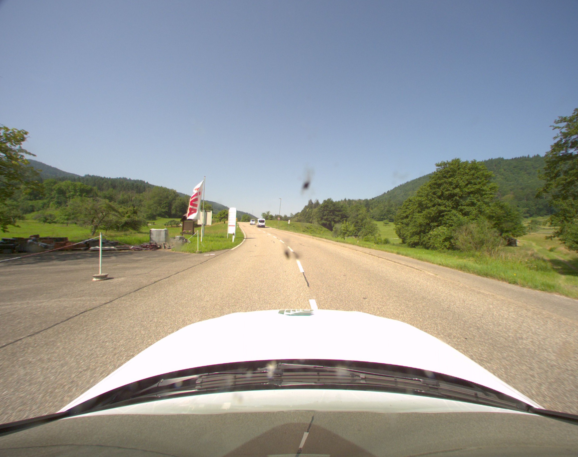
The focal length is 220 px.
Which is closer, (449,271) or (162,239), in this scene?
(449,271)

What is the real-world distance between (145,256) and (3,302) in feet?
23.3

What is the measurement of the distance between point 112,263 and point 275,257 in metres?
6.88

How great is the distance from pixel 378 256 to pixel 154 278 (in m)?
9.24

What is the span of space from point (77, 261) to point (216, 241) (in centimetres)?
1004

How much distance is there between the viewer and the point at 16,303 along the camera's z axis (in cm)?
428

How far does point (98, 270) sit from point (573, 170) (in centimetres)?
3764

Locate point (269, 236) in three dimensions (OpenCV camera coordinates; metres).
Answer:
(-2.92, 1.19, 27.19)

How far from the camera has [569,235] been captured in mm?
20390

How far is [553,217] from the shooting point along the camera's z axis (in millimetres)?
23079

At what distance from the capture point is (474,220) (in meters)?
40.7

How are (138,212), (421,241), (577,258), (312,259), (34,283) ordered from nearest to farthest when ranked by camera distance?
(34,283), (312,259), (577,258), (421,241), (138,212)

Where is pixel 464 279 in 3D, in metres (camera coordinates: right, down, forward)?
(4.92, 1.47, 6.22)

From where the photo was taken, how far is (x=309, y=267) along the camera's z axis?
823cm

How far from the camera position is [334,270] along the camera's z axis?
7.60 m

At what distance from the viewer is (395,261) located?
9.04 meters

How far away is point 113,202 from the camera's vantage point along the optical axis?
38585 millimetres

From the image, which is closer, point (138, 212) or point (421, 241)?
point (421, 241)

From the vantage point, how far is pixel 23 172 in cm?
1174

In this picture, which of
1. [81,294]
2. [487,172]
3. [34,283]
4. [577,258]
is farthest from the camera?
[487,172]

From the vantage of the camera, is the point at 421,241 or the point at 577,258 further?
the point at 421,241

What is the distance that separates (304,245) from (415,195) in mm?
56136

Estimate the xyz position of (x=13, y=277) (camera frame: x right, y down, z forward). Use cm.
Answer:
(-833, 147, 644)
